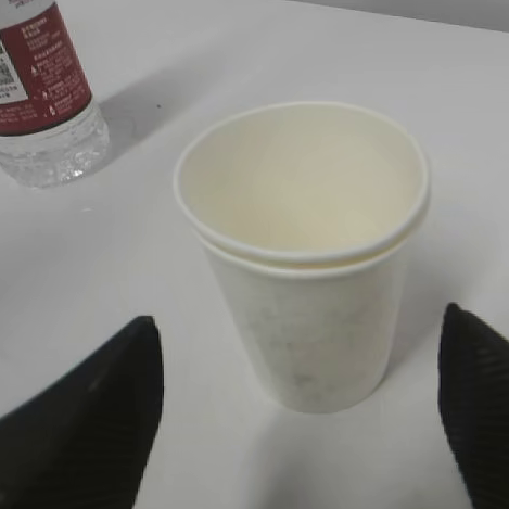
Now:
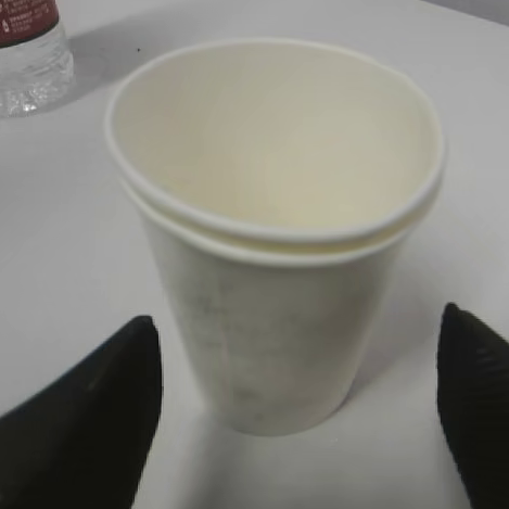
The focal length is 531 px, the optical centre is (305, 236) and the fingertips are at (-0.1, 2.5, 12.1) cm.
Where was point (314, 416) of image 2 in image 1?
[359, 393]
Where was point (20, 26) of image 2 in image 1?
[63, 108]
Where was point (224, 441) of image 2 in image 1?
[287, 422]
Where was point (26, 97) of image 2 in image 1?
[73, 164]
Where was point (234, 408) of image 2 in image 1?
[297, 393]
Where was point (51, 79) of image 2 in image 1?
[93, 146]
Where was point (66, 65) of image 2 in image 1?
[102, 132]
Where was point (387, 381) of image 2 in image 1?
[417, 357]
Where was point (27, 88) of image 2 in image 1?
[73, 157]
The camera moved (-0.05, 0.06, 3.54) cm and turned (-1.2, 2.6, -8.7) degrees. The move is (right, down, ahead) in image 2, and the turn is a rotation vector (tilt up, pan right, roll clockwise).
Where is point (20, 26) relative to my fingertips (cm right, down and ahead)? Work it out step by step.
Match in image 1: (63, 108)
Lens distortion: small
With the camera's turn undone = (63, 108) rotated by (1.2, -2.6, 8.7) degrees = (56, 55)
Parallax in x = 56 − 20 = 36 px
Pixels from centre = 56 − 305 = -249 px
Depth = (focal length × move right − pixels from centre × move ahead) / parallax = (531 × (-0.05) − (-249) × 3.54) / 36 = (-26.55 − (-881.46)) / 36 = 854.91 / 36 = 23.7 cm
Right of the camera = (x − centre x) × depth / focal length = (20 − 305) × 23.7 / 531 = -12.7 cm
Down from the camera = (y − centre y) × depth / focal length = (26 − 236) × 23.7 / 531 = -9.4 cm
Offset = (right, down, depth) − fingertips = (-12.7, -9.4, 23.7) − (-0.1, 2.5, 12.1) = (-12.6, -11.9, 11.6) cm
Would closing now pinch that exact spot? no
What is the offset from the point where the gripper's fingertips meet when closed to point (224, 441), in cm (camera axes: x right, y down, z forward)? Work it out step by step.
Match in image 1: (287, 422)
Lens distortion: small
With the camera's turn undone = (287, 422) rotated by (1.2, -2.6, 8.7) degrees = (236, 404)
Parallax in y = 404 − 441 = -37 px
Pixels from centre = 404 − 236 = 168 px
Depth = (focal length × move down − pixels from centre × move ahead) / parallax = (531 × 0.06 − 168 × 3.54) / (-37) = (31.86 − 594.72) / (-37) = -562.86 / (-37) = 15.2 cm
Right of the camera = (x − centre x) × depth / focal length = (224 − 305) × 15.2 / 531 = -2.3 cm
Down from the camera = (y − centre y) × depth / focal length = (441 − 236) × 15.2 / 531 = 5.9 cm
Offset = (right, down, depth) − fingertips = (-2.3, 5.9, 15.2) − (-0.1, 2.5, 12.1) = (-2.2, 3.4, 3.1) cm
Would closing now pinch that exact spot? no
